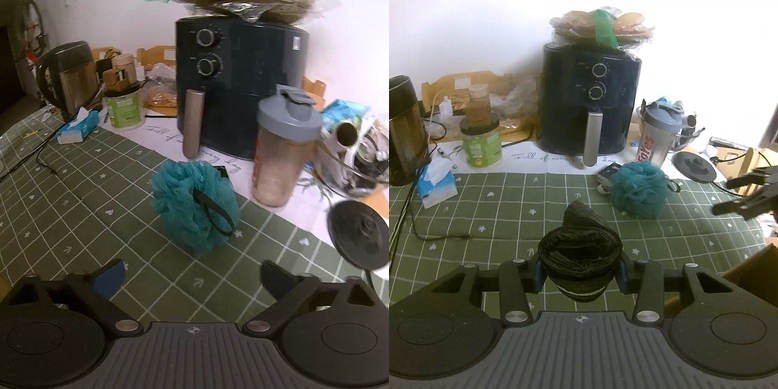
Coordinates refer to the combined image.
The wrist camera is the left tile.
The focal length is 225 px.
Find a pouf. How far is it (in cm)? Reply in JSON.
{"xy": [196, 206], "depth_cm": 24.3}
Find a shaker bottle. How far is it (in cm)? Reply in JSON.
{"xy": [284, 149], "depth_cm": 25.4}
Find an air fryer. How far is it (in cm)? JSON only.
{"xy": [238, 80], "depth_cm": 31.1}
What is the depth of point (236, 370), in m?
0.043
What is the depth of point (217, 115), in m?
0.371
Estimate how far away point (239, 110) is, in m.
0.348
